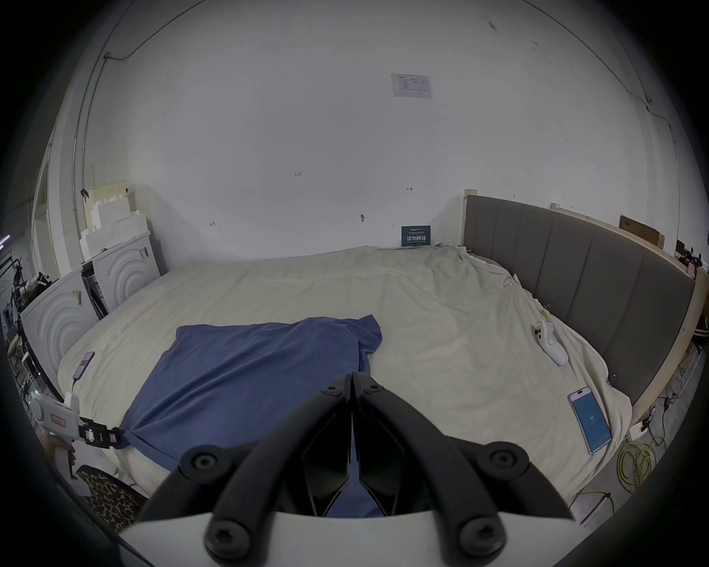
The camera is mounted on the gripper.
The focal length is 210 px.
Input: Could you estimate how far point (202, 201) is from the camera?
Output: The distance between the lens and point (202, 201) is 107.3 cm.
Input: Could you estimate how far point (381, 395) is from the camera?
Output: The distance between the lens and point (381, 395) is 8.0 cm.
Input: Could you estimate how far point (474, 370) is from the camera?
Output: The distance between the lens and point (474, 370) is 36.4 cm.
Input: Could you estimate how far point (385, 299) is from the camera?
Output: The distance between the lens and point (385, 299) is 63.3 cm.
